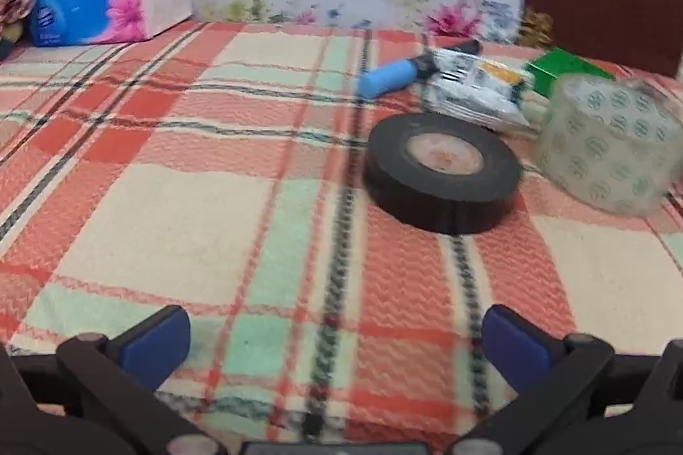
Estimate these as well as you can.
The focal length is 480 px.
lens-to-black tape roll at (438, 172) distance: 205 mm.
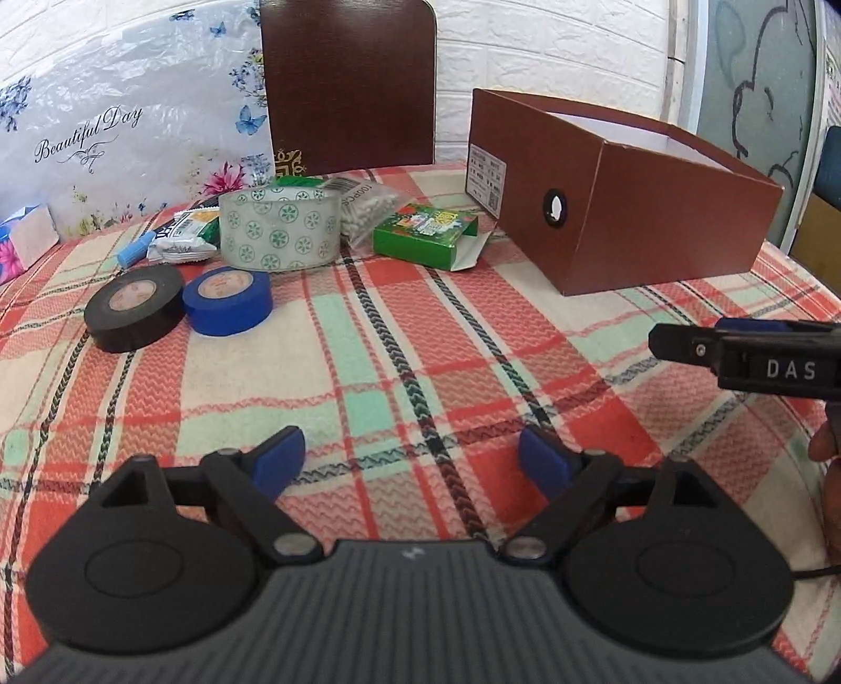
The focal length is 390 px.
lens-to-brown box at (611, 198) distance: 196 mm.
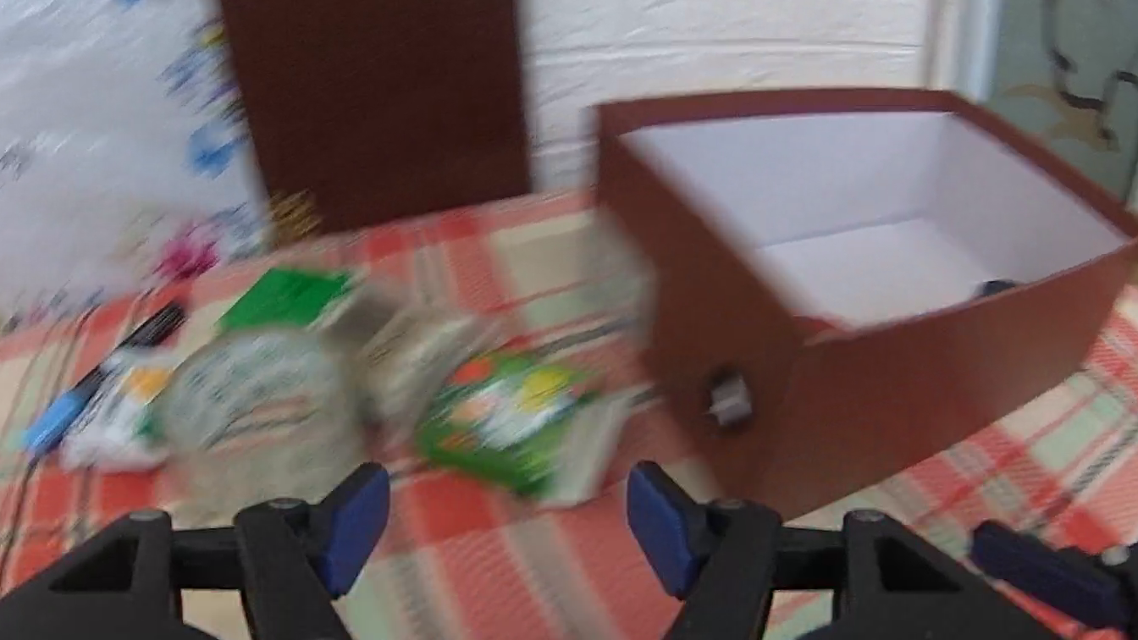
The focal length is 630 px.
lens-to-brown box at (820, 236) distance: 376 mm.
